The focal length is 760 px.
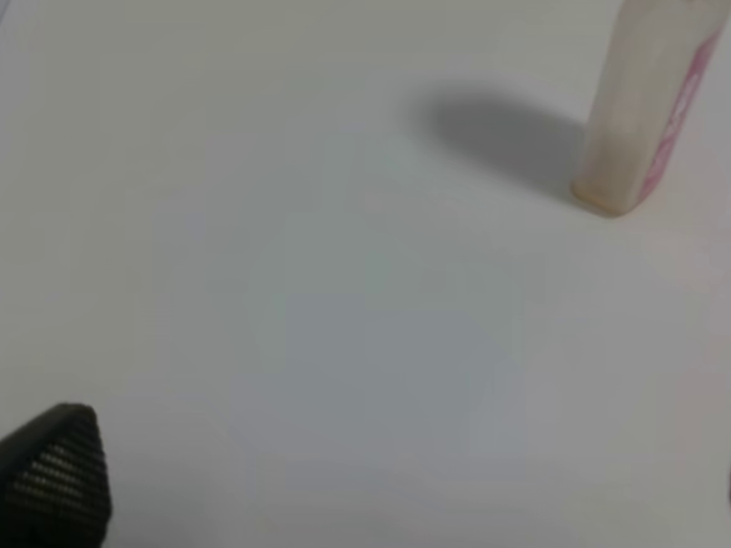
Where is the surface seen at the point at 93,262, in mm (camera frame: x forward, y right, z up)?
(432, -154, 7)

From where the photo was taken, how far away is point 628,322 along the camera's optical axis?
0.400 meters

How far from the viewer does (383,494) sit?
0.341 m

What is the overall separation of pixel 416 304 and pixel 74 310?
18.3 centimetres

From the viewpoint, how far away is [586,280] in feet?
1.373

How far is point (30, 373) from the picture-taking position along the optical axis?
0.385m

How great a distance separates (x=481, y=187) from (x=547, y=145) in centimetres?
5.9

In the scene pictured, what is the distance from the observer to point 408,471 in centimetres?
34.8

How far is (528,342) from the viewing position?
39.3 cm

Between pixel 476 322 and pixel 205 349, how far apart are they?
0.141m

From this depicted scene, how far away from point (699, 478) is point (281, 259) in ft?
0.777

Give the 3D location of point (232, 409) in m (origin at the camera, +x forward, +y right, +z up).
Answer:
(0.370, -0.065, -0.066)

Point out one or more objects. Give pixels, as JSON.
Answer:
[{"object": "bottle", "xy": [655, 99]}]

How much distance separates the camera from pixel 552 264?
1.397ft

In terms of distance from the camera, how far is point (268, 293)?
16.37 inches
